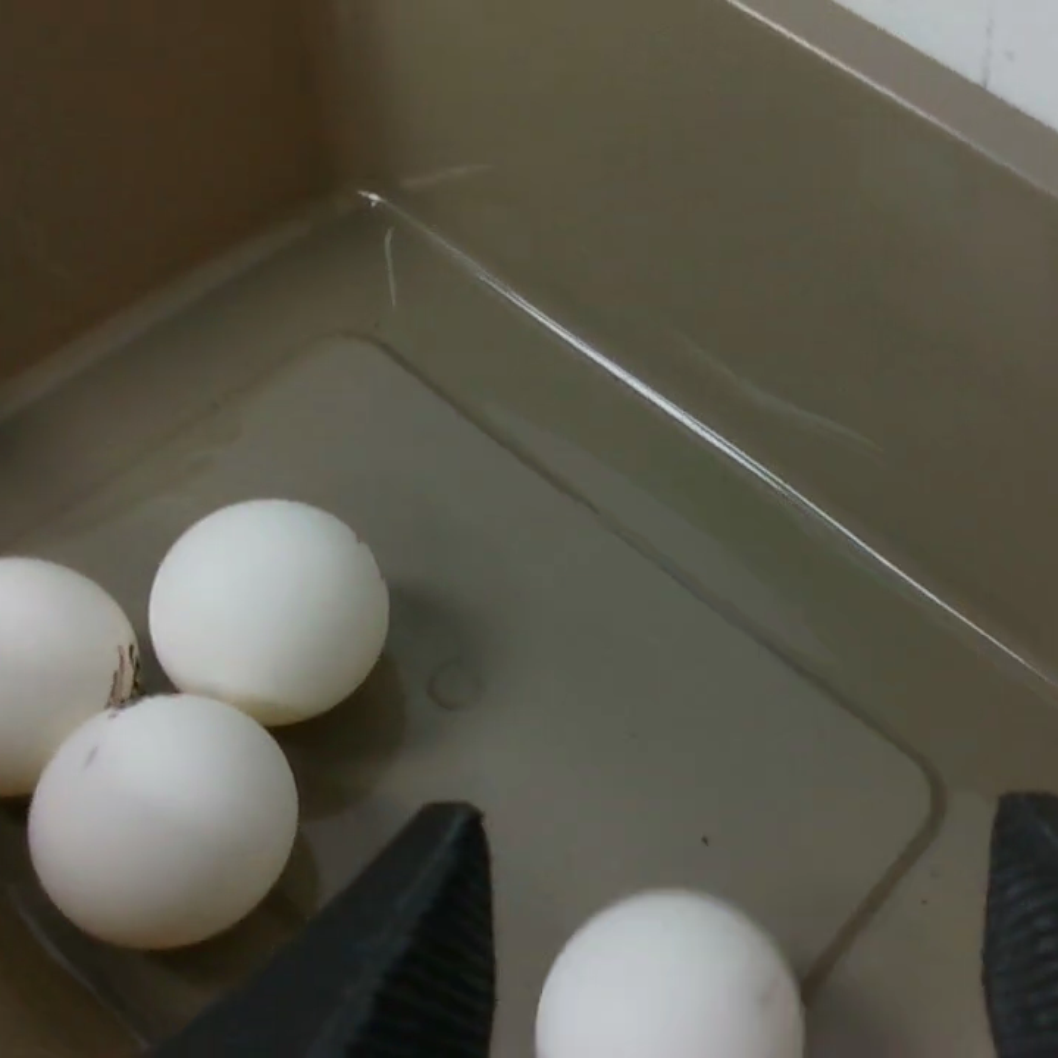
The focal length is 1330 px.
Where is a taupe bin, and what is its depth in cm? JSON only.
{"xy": [902, 497], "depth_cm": 27.3}
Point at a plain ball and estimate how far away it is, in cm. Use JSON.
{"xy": [269, 600], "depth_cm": 21.8}
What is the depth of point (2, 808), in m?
0.229
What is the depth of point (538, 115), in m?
0.281
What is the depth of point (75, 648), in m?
0.211
